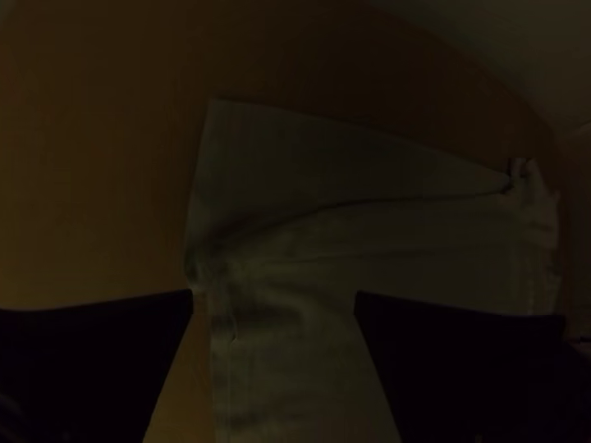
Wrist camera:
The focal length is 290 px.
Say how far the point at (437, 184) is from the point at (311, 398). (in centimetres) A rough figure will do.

24 cm

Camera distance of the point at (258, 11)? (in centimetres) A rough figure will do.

24 cm

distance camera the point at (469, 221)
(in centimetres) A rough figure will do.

28 cm

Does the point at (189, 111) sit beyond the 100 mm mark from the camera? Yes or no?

Yes

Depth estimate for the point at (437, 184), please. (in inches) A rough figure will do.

11 in

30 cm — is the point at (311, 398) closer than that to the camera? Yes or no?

Yes

